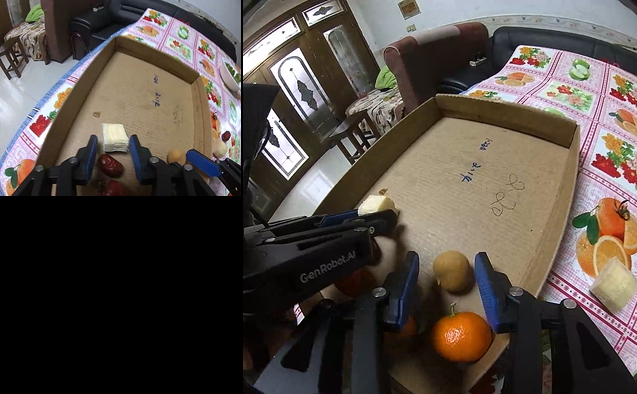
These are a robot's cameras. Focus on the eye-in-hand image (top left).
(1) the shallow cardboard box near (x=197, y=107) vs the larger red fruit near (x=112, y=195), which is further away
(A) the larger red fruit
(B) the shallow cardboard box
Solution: (B)
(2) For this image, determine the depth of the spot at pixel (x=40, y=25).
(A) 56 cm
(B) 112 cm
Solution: (B)
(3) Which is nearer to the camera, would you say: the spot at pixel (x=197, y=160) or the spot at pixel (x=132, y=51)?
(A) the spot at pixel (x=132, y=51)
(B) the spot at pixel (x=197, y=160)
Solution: (B)
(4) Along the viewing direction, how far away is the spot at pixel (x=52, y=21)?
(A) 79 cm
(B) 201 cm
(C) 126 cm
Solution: (A)
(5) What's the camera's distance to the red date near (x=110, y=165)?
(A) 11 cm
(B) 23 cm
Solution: (A)
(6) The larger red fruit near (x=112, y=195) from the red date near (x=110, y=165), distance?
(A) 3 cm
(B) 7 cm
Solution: (A)
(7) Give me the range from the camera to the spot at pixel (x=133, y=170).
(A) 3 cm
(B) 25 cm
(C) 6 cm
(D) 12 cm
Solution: (D)
